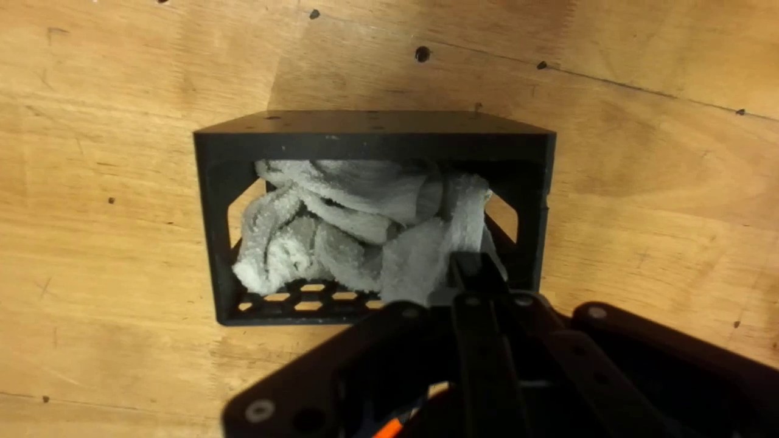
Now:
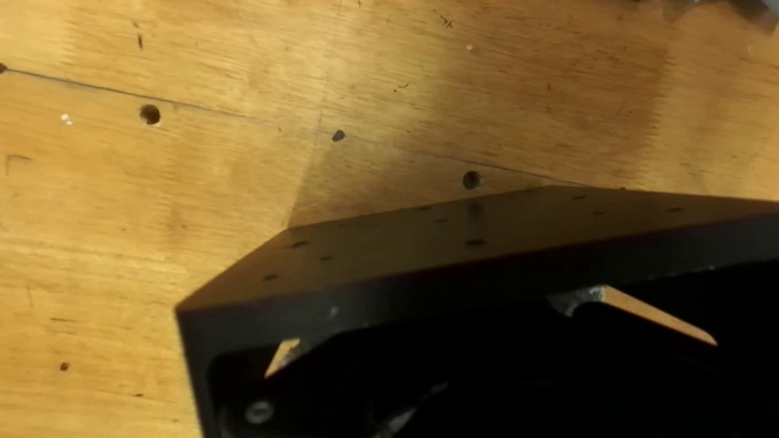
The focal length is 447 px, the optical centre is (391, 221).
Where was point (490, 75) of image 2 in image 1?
out of view
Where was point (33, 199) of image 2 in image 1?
[73, 65]
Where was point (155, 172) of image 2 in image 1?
[168, 44]
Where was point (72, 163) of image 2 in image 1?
[101, 35]
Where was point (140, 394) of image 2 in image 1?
[170, 222]
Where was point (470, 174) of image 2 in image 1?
[421, 49]
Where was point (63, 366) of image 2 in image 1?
[110, 200]
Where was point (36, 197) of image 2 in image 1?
[75, 64]
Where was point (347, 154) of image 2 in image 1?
[322, 30]
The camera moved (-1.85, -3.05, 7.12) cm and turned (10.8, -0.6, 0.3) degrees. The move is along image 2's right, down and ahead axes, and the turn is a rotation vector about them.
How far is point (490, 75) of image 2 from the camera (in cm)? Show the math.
Match in image 1: out of view, so can't triangulate
Estimated depth ≈ 22.0 cm
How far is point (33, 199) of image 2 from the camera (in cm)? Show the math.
Match in image 1: (73, 65)
Lens distortion: small
With the camera's turn undone = (73, 65) rotated by (-10.8, 0.6, -0.3) degrees = (94, 157)
Shift in x = 94 - 33 = 61 px
Pixels from centre = 94 - 391 = -297 px
Depth = (focal length · move right - pixels from centre · move ahead) / shift = (447 · (-1.85) - (-297) · 7.12) / 61 = (-826.95 - (-2114.64)) / 61 = 1287.69 / 61 = 21.1 cm
